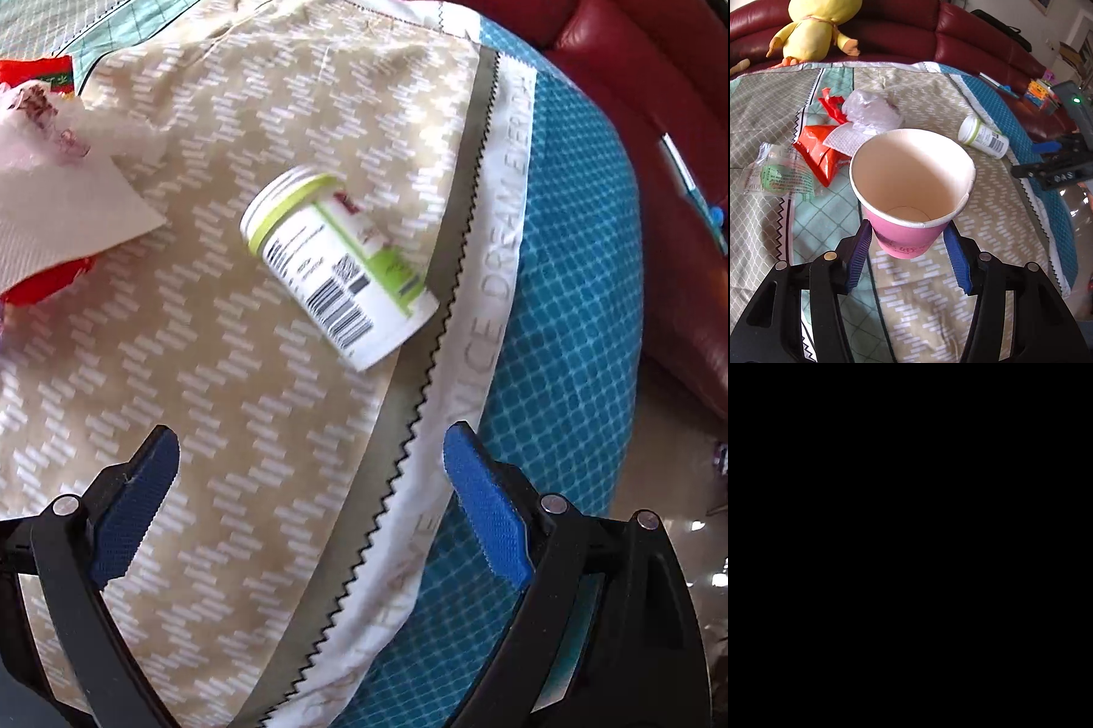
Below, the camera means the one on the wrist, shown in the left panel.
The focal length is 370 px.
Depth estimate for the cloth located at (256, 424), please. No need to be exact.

It's about 19 centimetres away.

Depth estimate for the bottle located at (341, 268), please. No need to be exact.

It's about 17 centimetres away.

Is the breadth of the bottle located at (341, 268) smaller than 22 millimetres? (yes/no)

No.

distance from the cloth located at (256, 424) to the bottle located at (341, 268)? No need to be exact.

approx 9 centimetres

